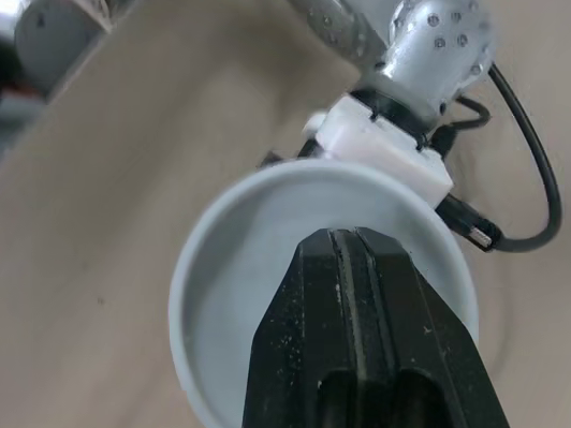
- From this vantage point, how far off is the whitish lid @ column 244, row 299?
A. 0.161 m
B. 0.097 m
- B
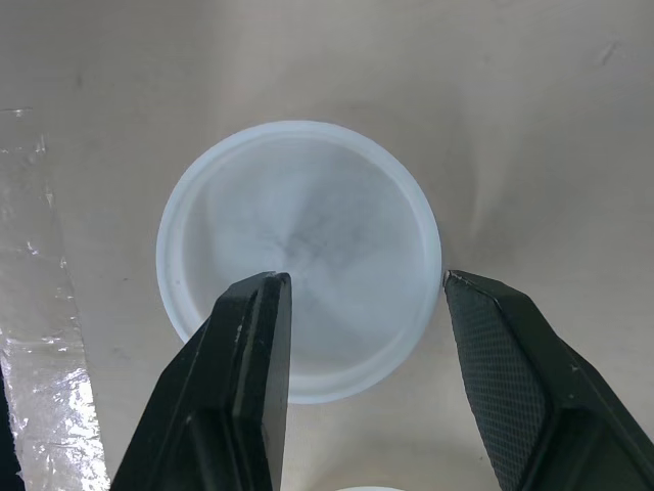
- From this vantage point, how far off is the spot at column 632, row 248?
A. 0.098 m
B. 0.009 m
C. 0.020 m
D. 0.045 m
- A
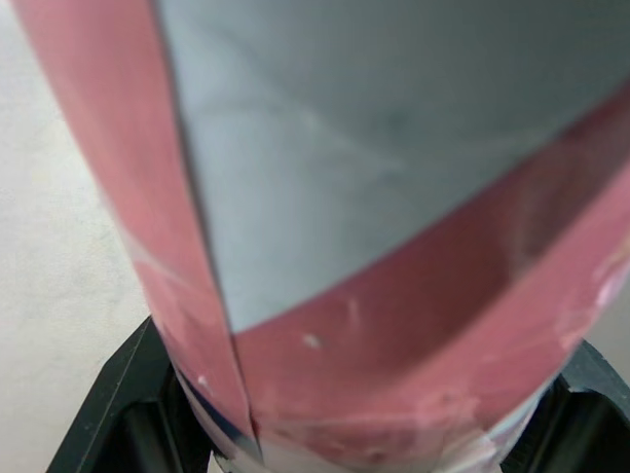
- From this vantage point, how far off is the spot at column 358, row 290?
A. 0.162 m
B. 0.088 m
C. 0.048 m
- C
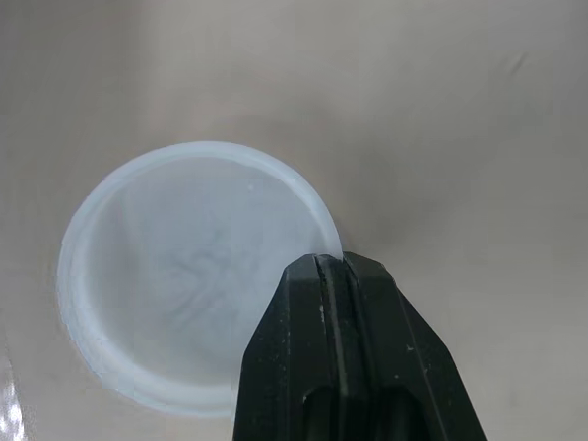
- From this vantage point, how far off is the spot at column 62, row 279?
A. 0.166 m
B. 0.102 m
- B
